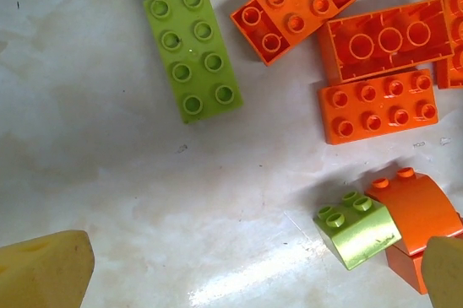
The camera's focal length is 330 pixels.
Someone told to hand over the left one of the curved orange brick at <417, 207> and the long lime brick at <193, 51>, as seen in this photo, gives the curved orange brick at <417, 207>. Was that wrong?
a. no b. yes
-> b. yes
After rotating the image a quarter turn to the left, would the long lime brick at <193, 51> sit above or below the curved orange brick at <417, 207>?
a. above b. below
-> b. below
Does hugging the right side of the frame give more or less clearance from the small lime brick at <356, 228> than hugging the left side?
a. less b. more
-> a. less
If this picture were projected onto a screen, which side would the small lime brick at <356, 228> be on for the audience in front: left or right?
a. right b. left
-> a. right
